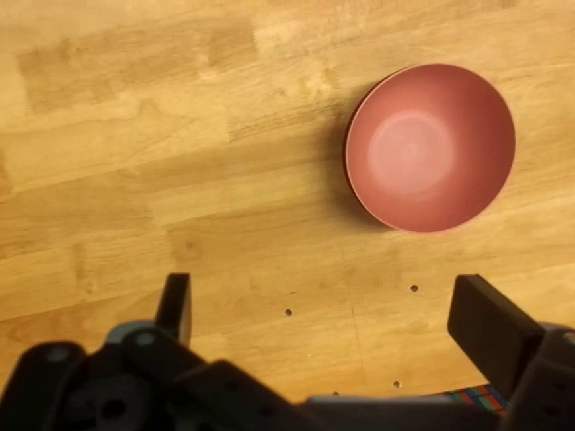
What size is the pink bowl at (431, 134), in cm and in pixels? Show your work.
Actual size ≈ 17.5 cm
Edges: (345, 148), (514, 148)
Size in pixels = 514 - 345 = 169 px
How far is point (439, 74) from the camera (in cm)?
50.9
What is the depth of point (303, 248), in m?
0.60
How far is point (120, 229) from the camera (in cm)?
59.6
